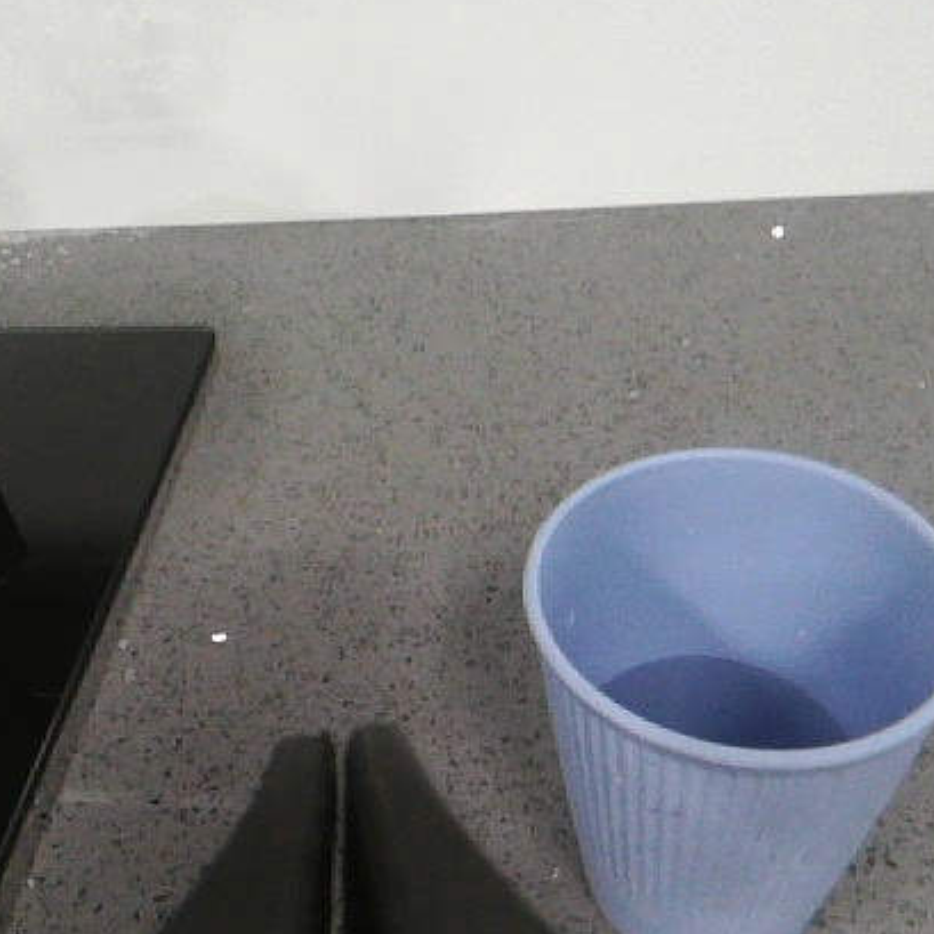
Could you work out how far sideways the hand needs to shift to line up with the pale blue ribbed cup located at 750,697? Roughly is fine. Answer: To line the gripper up with the pale blue ribbed cup located at 750,697, it needs to move 0.10 m to the right.
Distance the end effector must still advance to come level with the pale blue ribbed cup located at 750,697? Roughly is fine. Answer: Projected onto the approach axis, the distance from the fingertips to the pale blue ribbed cup located at 750,697 comes to 0.14 m.
